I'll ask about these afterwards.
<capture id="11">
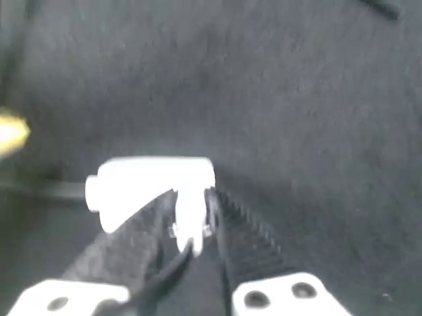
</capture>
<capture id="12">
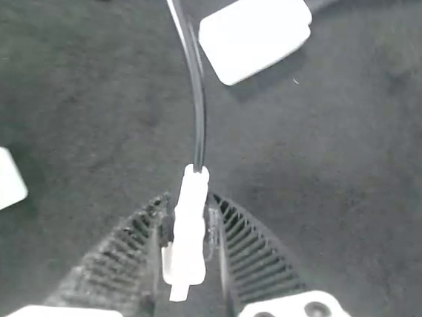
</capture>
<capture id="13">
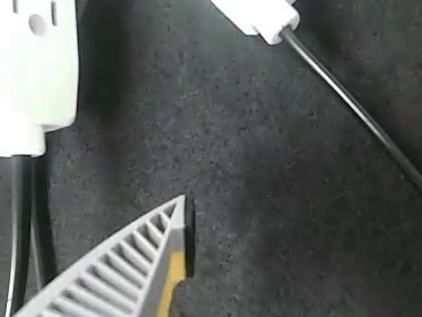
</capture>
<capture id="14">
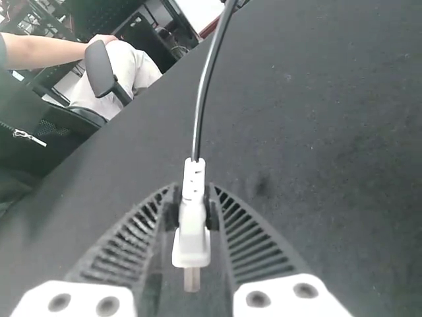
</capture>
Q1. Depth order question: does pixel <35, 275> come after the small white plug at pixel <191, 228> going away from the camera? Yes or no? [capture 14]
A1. Yes

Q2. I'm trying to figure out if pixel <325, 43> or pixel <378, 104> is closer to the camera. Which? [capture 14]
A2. Pixel <378, 104>

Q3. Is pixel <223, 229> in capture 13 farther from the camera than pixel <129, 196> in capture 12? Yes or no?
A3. No

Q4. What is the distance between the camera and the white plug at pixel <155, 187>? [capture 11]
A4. 12.8 cm

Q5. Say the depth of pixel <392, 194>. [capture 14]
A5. 19.1 cm

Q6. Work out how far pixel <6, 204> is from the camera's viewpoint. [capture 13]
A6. 16.4 cm

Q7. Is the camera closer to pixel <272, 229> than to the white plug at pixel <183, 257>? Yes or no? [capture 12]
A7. No

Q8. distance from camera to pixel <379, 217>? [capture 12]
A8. 18.5 cm

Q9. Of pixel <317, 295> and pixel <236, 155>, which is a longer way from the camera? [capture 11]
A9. Pixel <236, 155>

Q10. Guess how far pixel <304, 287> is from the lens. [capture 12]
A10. 8.6 cm

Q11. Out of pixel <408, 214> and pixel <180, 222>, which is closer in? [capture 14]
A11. Pixel <180, 222>

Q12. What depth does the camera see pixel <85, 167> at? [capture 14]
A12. 40.7 cm

